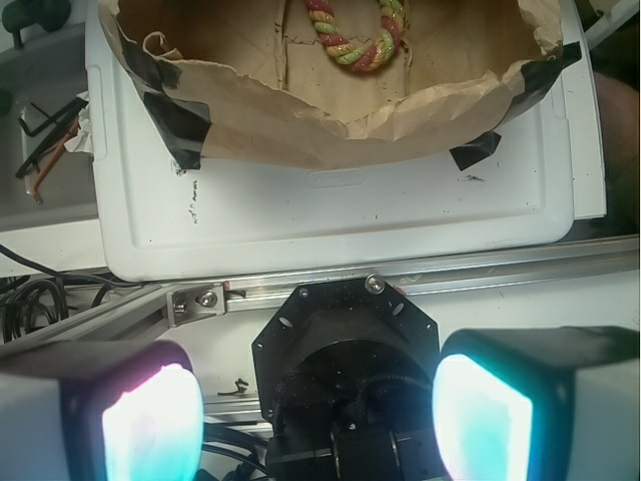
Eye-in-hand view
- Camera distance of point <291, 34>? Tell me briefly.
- Point <291, 34> appears at a camera distance of 27.5cm.
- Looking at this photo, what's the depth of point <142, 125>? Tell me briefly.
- From the viewpoint of this photo, point <142, 125> is 29.7cm away.
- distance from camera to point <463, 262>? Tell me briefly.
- Point <463, 262> is at a depth of 29.5cm.
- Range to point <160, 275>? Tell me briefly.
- Looking through the camera, point <160, 275> is about 29.8cm away.
